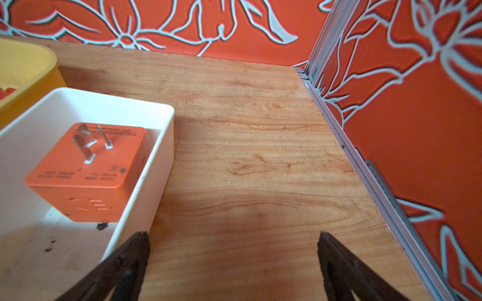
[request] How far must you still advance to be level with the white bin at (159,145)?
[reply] 58 millimeters
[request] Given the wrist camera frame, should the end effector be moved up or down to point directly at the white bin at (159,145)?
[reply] up
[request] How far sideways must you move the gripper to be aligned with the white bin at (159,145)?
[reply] 63 millimeters to the left
